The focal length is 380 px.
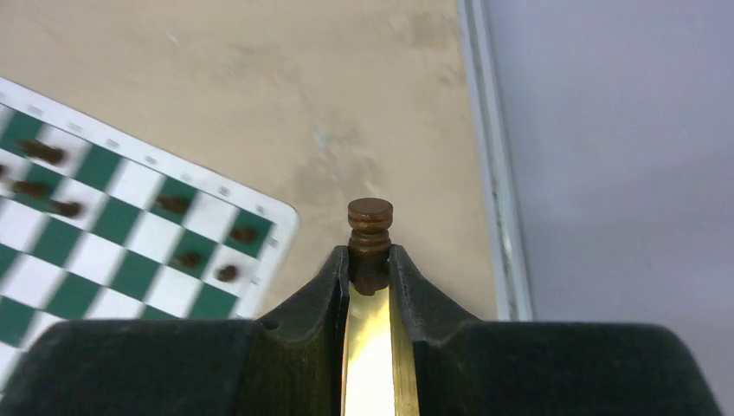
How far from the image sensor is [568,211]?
12.98 inches

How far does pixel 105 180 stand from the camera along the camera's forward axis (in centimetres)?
33.7

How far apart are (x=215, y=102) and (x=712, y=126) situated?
369 mm

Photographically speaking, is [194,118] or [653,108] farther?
[194,118]

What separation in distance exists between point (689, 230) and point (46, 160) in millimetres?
489

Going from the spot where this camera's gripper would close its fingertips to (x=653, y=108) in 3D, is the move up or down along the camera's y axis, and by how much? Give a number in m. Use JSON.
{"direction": "up", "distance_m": 0.079}

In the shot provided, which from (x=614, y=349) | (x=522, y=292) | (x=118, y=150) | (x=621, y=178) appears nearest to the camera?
(x=614, y=349)

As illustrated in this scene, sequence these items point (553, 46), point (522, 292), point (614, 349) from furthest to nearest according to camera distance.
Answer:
point (522, 292), point (553, 46), point (614, 349)

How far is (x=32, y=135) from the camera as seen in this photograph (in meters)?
0.334

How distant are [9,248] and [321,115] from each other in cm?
29.7

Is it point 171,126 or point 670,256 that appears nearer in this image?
point 670,256

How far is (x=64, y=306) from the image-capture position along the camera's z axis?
322 millimetres

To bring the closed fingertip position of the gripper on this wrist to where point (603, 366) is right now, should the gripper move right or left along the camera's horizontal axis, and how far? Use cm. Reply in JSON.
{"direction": "right", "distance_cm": 2.1}

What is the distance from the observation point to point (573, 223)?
12.77 inches

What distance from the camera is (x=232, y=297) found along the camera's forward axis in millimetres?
337

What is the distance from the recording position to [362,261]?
139mm

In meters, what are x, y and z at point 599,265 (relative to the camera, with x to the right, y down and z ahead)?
(0.179, 0.041, 0.296)

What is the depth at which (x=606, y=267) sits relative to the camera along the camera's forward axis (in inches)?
11.32

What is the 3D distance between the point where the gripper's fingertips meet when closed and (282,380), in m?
0.105

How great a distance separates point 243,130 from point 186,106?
0.058 metres

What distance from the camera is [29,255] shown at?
32.3 cm

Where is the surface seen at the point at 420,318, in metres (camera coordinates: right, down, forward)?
(0.009, 0.021, 0.077)

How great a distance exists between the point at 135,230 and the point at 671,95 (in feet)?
1.348

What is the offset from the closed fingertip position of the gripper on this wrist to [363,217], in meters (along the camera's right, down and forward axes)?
(-0.002, -0.014, -0.014)

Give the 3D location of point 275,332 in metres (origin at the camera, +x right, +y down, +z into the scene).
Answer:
(-0.018, 0.021, 0.068)

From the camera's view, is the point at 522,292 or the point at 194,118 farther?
the point at 522,292

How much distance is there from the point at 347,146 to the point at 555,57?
19.7 centimetres
